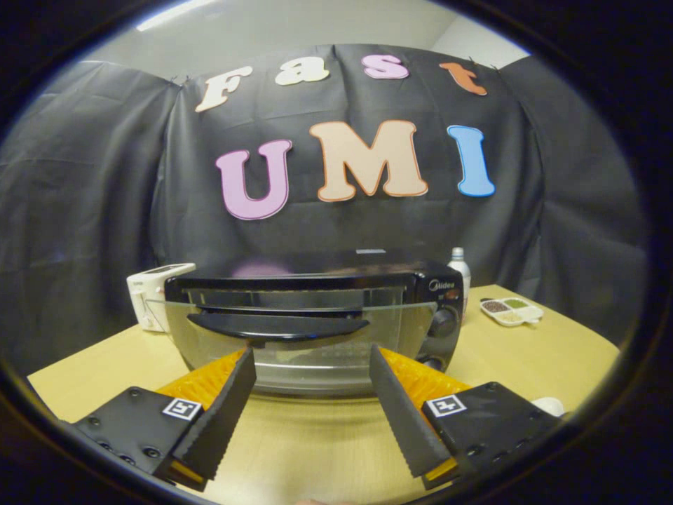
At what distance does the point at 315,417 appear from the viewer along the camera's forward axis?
0.217 meters

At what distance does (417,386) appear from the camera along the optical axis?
9.0cm

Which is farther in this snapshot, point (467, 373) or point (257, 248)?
point (257, 248)

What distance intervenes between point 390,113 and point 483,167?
0.386 m

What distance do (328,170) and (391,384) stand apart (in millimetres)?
682

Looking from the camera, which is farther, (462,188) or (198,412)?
(462,188)

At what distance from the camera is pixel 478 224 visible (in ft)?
2.206

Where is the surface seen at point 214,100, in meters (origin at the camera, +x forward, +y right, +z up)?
(0.689, -0.517, 0.795)

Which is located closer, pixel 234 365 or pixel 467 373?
pixel 234 365

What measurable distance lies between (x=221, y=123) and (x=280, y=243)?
62.6 cm

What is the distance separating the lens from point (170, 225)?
73.3 centimetres

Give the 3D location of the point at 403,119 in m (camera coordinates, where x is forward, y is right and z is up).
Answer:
(0.633, 0.239, 0.518)

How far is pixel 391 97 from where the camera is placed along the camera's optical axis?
0.627 m

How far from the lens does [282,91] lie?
26.07 inches

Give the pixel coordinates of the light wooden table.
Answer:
(535, 351)

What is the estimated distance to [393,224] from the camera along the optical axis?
68.8 cm

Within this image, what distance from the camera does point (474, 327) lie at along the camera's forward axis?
0.428 metres

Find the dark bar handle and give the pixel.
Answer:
[277, 325]

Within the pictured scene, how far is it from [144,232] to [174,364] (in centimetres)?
70.8
